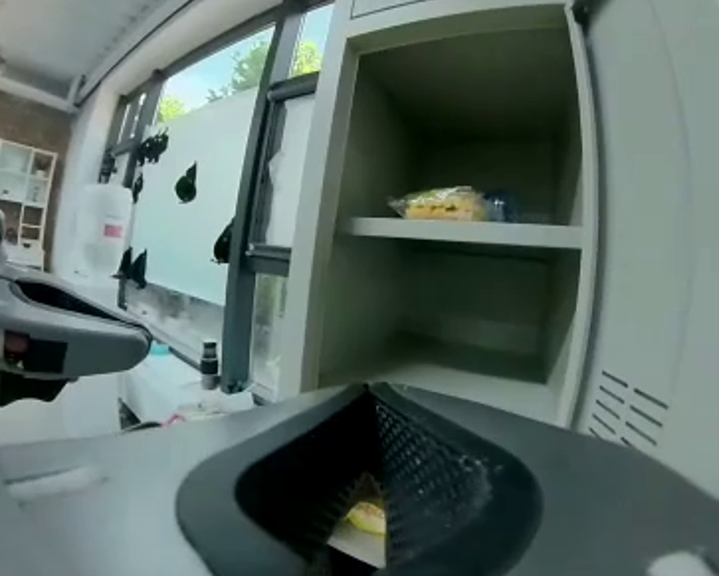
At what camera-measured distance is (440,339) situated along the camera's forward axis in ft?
2.114

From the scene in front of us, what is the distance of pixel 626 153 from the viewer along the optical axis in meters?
0.144

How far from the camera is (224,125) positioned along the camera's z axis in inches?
58.64

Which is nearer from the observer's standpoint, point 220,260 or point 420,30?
point 420,30

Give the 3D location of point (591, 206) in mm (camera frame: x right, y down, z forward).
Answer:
(169, -54, 177)

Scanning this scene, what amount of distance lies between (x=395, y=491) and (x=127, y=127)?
3539 millimetres

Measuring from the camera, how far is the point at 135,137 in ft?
6.755

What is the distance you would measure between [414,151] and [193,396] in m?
1.387

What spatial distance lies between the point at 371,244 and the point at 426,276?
22.9 cm

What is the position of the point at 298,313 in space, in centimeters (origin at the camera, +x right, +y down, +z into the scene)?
(-6.3, 2.7, 31.0)

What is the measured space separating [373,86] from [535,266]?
451 millimetres

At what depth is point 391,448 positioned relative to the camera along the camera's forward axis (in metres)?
0.097

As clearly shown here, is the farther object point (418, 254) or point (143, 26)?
point (143, 26)

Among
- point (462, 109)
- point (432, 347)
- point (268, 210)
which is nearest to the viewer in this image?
point (462, 109)

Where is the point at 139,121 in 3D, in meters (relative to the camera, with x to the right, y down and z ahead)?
(-1.958, -1.372, 2.038)

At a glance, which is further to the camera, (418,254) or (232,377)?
(232,377)

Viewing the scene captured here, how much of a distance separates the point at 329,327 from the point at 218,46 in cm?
223.8

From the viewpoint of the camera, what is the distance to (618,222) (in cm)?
16.0

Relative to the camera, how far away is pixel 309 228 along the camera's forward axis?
29.9 cm

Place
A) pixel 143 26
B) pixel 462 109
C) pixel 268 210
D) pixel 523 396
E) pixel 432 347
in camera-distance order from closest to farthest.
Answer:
pixel 523 396
pixel 462 109
pixel 432 347
pixel 268 210
pixel 143 26

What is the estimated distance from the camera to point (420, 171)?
1.990 feet

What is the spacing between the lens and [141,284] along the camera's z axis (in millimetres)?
1972

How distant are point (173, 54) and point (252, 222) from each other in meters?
1.877
